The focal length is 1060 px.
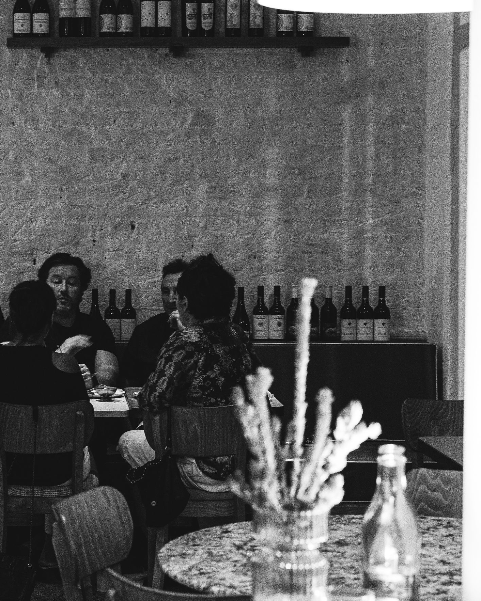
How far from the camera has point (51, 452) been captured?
3.67 m

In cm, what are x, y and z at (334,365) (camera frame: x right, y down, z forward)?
(51, 35, 572)

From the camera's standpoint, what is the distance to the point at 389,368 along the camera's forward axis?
5744 mm

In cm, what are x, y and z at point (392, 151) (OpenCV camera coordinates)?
(87, -85, 605)

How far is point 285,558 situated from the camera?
4.38ft

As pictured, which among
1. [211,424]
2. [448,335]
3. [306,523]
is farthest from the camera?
[448,335]

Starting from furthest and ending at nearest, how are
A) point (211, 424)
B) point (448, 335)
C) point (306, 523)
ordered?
point (448, 335), point (211, 424), point (306, 523)

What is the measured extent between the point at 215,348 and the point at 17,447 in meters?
0.76

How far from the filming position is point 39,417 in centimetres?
364

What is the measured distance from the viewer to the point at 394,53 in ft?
19.8

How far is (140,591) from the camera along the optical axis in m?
1.71

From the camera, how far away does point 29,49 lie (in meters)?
6.08

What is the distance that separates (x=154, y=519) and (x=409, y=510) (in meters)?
2.01

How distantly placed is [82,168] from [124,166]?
24 centimetres

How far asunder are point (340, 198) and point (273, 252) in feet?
1.62

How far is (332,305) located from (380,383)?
0.56 meters

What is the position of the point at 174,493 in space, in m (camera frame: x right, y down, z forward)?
(-0.21, 0.63, 3.45)

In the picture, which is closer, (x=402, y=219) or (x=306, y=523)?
(x=306, y=523)

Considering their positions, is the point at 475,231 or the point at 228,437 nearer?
the point at 475,231

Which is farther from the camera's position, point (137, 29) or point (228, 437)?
point (137, 29)

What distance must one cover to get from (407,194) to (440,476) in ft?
11.4

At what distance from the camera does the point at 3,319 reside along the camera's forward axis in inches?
238

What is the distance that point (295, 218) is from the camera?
6089 mm
